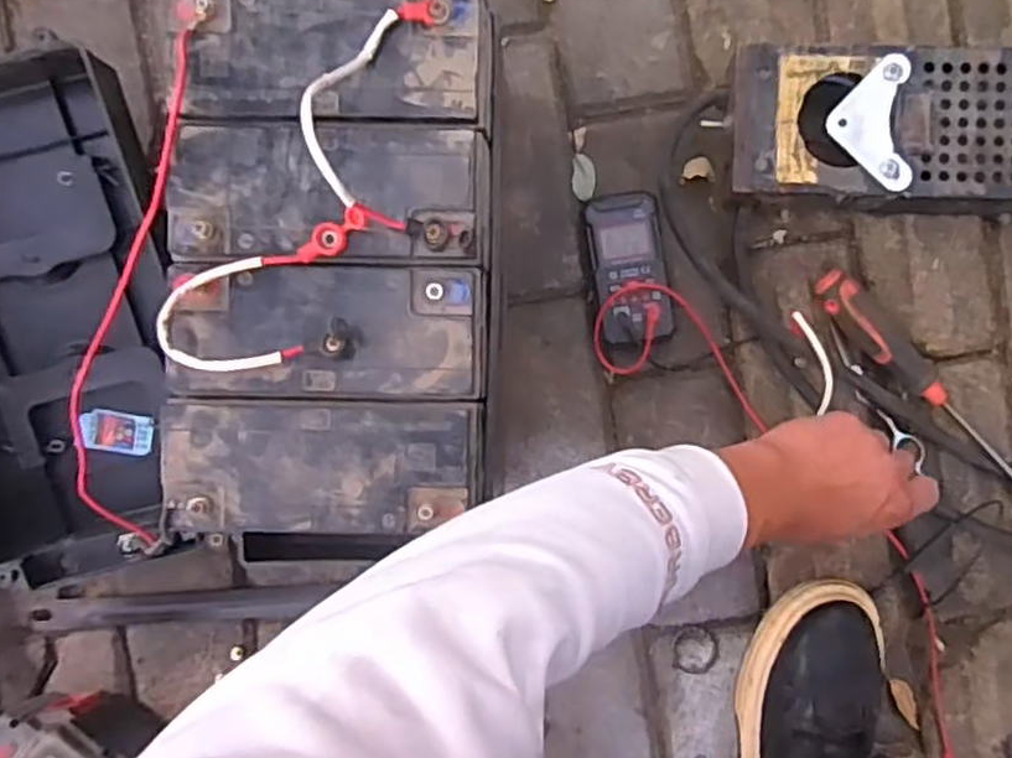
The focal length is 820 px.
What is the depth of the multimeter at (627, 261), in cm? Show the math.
Opposite edges: (616, 194), (638, 349)
Physical span: about 11.9 cm
Span in pixels = sqrt((638 - 616)^2 + (349 - 194)^2) = 157 px
Depth = focal length * physical span / span in pixels = 820 * 11.9 / 157 = 62.2 cm
